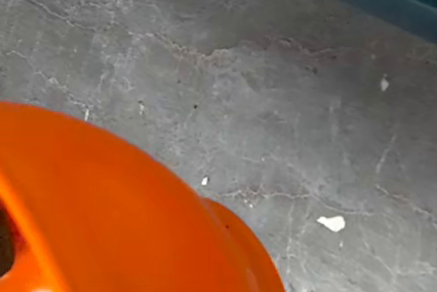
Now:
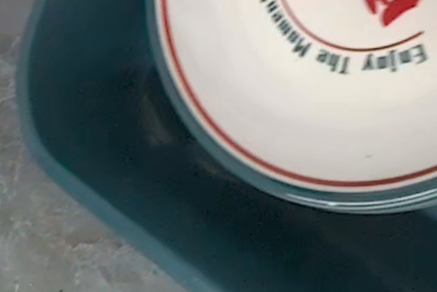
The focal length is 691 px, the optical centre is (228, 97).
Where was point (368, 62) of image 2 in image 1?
out of view
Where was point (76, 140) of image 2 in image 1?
out of view
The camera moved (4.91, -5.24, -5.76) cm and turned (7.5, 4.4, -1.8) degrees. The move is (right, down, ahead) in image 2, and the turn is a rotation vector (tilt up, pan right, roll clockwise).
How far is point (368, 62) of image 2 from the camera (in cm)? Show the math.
In image 1: out of view, so can't triangulate
Depth ≈ 26.3 cm
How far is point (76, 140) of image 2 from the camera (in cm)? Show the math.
In image 1: out of view, so can't triangulate
Depth ≈ 30.4 cm
